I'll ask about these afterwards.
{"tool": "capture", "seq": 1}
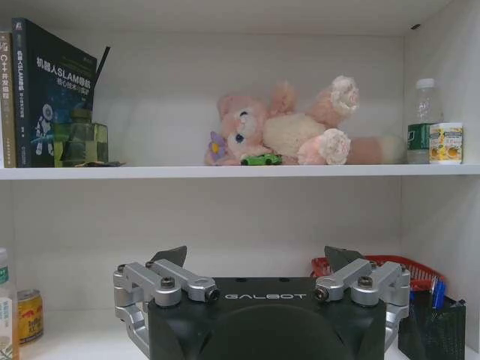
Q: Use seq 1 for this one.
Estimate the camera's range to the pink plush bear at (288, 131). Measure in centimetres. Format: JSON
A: {"estimate_cm": 60.5}
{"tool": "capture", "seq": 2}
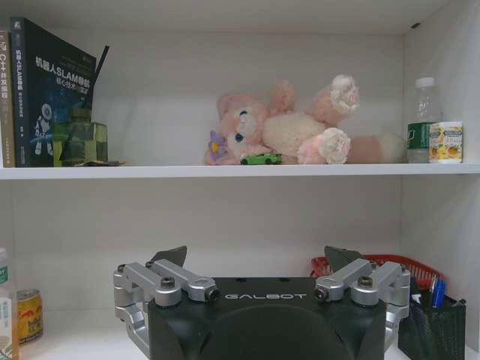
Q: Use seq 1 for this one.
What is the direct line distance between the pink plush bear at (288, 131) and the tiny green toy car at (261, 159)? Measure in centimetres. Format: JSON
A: {"estimate_cm": 9.7}
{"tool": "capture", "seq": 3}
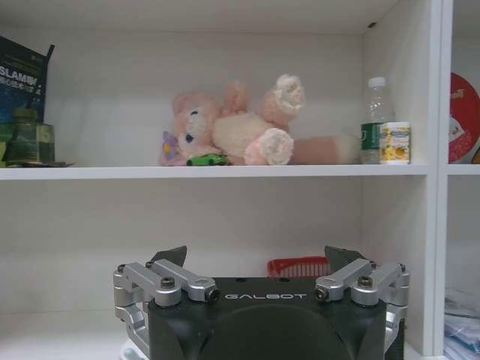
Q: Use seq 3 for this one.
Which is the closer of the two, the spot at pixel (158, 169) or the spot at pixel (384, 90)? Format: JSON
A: {"estimate": "spot at pixel (158, 169)"}
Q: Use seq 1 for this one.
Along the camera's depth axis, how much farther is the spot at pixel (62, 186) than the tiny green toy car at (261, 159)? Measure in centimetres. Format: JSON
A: {"estimate_cm": 14.3}
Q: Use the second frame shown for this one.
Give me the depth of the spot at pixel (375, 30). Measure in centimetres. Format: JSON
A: {"estimate_cm": 69.5}
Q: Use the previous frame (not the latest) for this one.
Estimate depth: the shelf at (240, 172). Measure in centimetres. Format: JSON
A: {"estimate_cm": 48.6}
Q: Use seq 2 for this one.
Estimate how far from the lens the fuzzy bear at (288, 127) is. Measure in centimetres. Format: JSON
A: {"estimate_cm": 60.4}
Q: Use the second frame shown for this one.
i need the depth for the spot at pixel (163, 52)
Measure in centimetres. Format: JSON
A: {"estimate_cm": 69.5}
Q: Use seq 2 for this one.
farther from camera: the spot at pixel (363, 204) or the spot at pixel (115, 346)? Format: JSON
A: {"estimate": "spot at pixel (363, 204)"}
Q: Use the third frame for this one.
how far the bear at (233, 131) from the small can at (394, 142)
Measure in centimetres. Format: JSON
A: {"estimate_cm": 30.7}
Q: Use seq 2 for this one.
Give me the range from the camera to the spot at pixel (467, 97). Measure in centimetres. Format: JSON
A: {"estimate_cm": 54.7}
